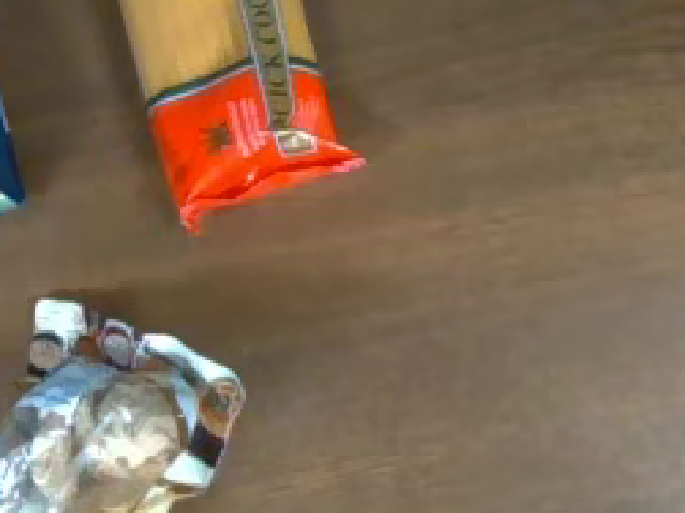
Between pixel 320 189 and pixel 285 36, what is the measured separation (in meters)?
0.07

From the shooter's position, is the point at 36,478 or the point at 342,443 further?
the point at 342,443

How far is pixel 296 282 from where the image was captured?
0.43m

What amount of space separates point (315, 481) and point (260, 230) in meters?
0.12

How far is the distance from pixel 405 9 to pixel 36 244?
8.35 inches

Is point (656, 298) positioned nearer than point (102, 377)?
No

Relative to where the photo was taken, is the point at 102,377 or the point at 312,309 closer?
the point at 102,377

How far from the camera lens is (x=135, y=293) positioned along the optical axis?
435mm

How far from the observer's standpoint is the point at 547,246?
1.420 ft

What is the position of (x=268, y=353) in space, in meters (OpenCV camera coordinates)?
(-0.034, 0.047, 0.428)

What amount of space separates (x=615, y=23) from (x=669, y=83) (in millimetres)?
41

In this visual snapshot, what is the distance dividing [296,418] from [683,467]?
0.625 feet

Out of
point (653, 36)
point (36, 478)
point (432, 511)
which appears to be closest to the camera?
point (36, 478)

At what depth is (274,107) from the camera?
1.341 feet

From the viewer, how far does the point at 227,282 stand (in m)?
0.43

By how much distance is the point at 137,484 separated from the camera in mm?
368

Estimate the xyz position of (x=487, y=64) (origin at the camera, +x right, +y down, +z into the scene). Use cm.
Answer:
(7.4, -9.6, 44.9)

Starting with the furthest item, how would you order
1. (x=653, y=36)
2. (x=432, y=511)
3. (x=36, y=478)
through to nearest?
1. (x=653, y=36)
2. (x=432, y=511)
3. (x=36, y=478)

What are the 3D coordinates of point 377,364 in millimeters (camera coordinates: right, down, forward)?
(18, 52, 426)

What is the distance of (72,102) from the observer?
451mm

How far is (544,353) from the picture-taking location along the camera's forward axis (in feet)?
1.39

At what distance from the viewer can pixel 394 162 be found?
0.44 meters

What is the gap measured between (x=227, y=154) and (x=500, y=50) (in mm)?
149
